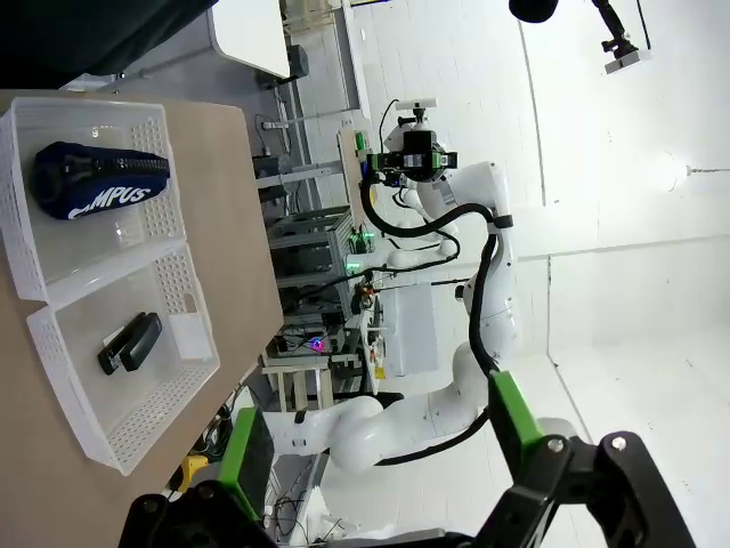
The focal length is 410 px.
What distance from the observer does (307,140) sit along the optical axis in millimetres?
4163

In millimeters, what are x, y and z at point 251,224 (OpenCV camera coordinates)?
(-284, -139, 994)

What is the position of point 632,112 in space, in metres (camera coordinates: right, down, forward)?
(2.848, -1.796, 3.529)

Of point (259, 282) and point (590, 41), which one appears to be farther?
point (590, 41)

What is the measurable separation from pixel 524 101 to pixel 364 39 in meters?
1.791

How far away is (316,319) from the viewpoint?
9.651 feet

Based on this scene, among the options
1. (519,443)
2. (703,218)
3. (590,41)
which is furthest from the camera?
(703,218)

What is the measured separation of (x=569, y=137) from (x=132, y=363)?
175.60 inches

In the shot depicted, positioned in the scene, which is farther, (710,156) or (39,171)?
(710,156)

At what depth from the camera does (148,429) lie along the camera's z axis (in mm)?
466

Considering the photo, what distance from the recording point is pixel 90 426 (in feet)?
1.194

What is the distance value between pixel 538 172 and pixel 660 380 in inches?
103.59

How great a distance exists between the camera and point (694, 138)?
3.404 metres

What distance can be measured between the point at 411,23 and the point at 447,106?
983 millimetres

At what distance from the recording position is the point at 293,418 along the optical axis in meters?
0.966

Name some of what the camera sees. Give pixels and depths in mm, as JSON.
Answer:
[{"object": "pouch", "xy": [100, 182], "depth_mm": 390}]

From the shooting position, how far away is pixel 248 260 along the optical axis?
96.6 centimetres

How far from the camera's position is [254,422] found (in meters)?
0.128
